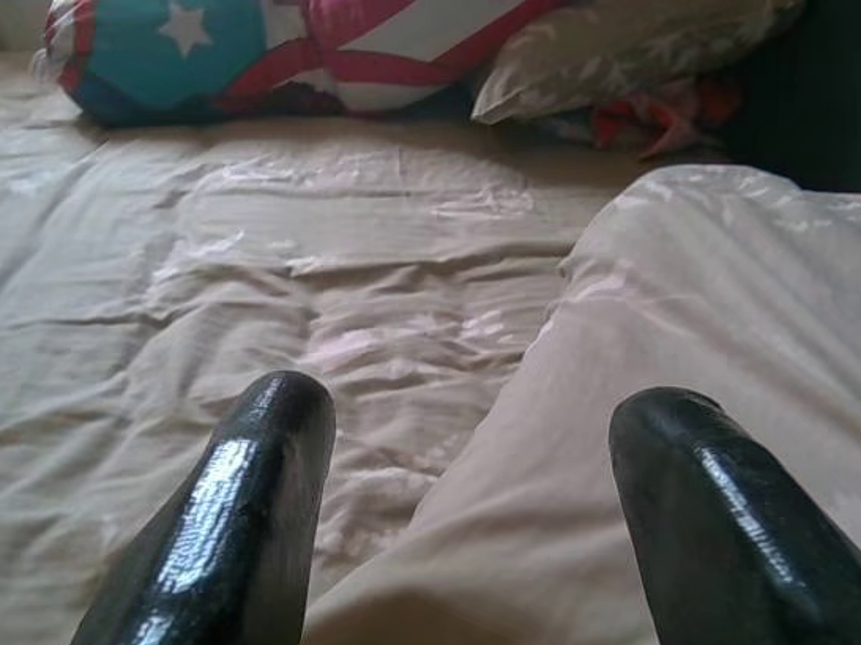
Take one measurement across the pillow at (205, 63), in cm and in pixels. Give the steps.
Actual span ≈ 62.4 cm
Endpoints: (38, 63), (478, 63)
Span in pixels = 478 − 38 = 440 px
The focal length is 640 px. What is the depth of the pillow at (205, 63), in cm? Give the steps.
Distance from the camera = focal length × actual span ÷ span in pixels = 640 × 62.4 ÷ 440 = 90.8 cm
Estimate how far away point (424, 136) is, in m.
0.918
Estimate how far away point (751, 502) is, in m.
0.069
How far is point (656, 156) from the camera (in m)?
0.885
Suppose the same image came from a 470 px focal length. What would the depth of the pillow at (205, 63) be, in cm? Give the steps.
Distance from the camera = focal length × actual span ÷ span in pixels = 470 × 62.4 ÷ 440 = 66.7 cm
